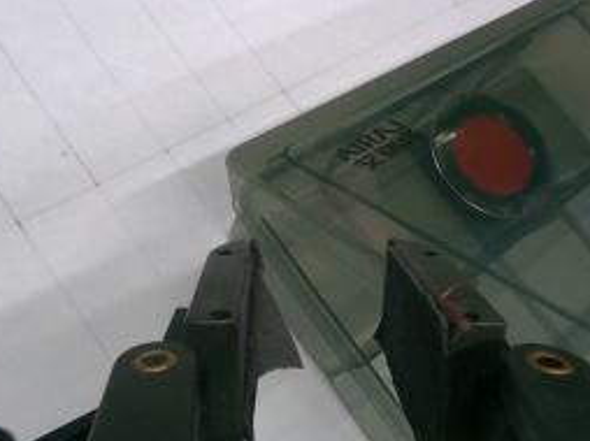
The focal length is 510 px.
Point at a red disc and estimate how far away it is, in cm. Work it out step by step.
Position in the image: (491, 152)
Edges: (461, 124), (523, 186)
Apparent size = sqrt((523 - 461)**2 + (186 - 124)**2) = 88 px
Actual size ~ 3.9 cm
Distance = focal length * actual size / apparent size = 510 * 3.9 / 88 = 22.6 cm
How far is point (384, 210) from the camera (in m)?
0.21
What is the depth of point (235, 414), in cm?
7.5
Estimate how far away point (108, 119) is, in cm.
19.6
